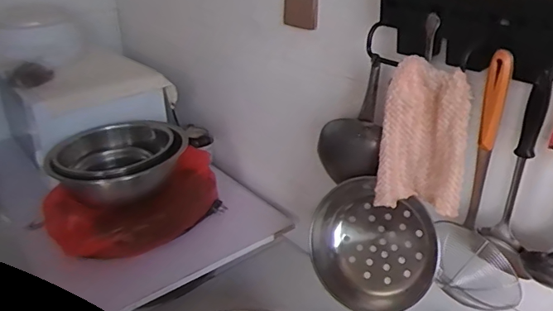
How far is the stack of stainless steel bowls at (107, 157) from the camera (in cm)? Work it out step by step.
Edge pixels: (43, 169), (188, 140)
True size ≈ 34.0 cm
Size in the image = √((188 - 43)² + (169 - 140)²) = 148 px
Focal length ≈ 470 px
Depth = focal length × true size / size in the image = 470 × 34.0 / 148 = 108.0 cm
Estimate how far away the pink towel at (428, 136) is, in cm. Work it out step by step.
Edge pixels: (412, 55), (394, 207)
True size ≈ 22.2 cm
Size in the image = √((412 - 394)² + (207 - 55)²) = 153 px
Depth = focal length × true size / size in the image = 470 × 22.2 / 153 = 68.2 cm
